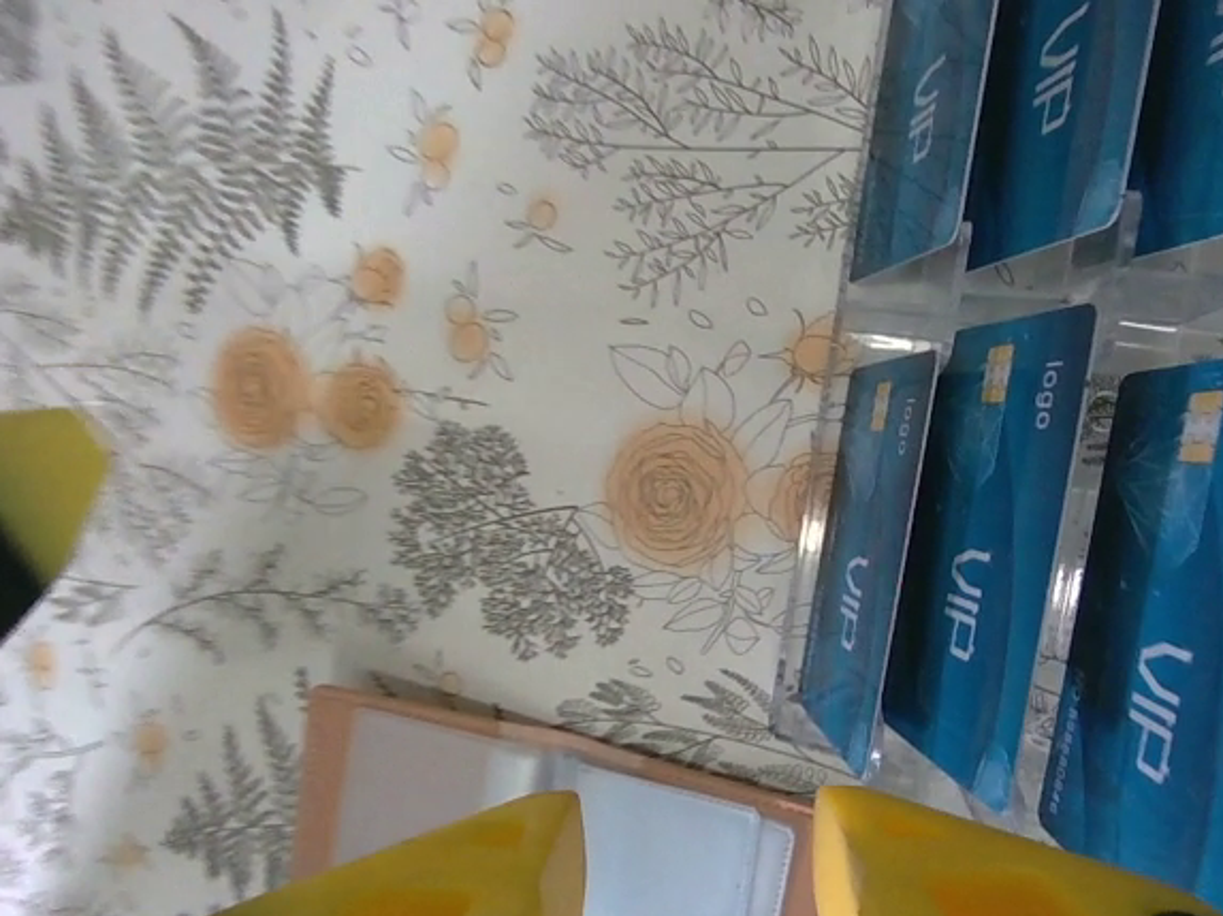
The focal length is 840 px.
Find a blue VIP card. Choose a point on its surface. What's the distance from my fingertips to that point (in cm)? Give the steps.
Where the fingertips would meet: pixel (699, 829), depth ≈ 9.3 cm
Blue VIP card: pixel (1012, 383), depth ≈ 14.8 cm
Forward = object depth − fingertip depth = 14.8 − 9.3 = 5.5 cm
Right of the fingertips ≈ 5.7 cm
Down from the fingertips ≈ -5.9 cm
Distance = √(forward² + right² + down²) = √(5.5² + 5.7² + (-5.9)²) = 9.9 cm
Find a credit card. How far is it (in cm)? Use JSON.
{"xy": [1211, 490], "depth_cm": 12.1}
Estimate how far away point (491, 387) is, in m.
0.244
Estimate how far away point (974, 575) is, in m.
0.154
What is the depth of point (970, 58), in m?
0.167
